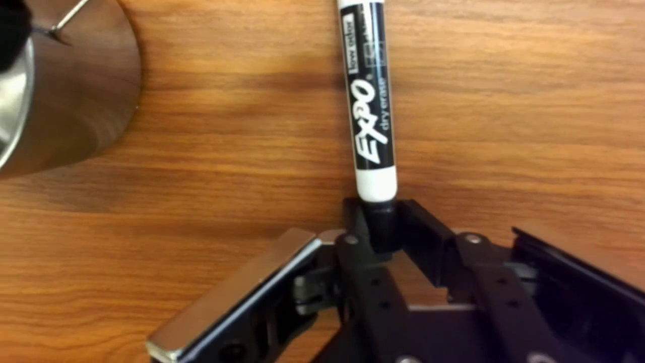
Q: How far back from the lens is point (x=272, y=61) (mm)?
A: 168 millimetres
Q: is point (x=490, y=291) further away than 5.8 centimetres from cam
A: yes
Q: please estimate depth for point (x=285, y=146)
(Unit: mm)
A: 176 millimetres
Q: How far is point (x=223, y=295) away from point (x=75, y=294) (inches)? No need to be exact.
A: 6 inches
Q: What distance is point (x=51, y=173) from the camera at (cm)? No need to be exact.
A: 19 centimetres
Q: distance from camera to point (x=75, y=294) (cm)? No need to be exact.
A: 20 centimetres
